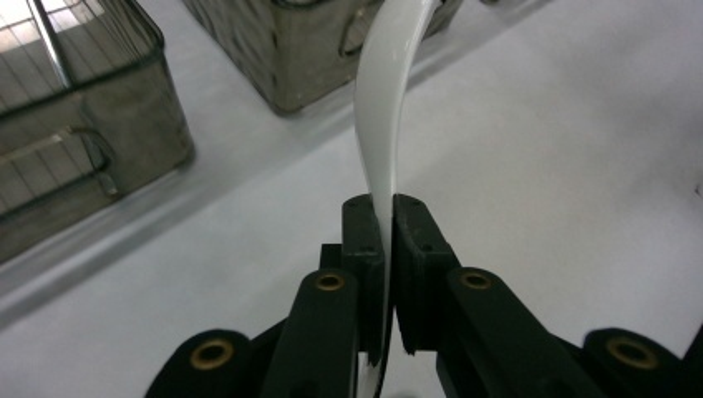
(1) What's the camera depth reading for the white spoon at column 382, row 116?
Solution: 0.097 meters
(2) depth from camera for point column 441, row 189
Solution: 0.208 meters
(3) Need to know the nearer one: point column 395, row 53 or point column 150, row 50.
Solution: point column 395, row 53
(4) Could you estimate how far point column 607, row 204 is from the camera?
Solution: 0.229 meters
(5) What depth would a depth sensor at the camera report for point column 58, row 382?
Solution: 0.141 meters
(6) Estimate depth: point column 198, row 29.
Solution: 0.214 meters
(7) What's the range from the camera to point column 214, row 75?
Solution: 0.205 meters
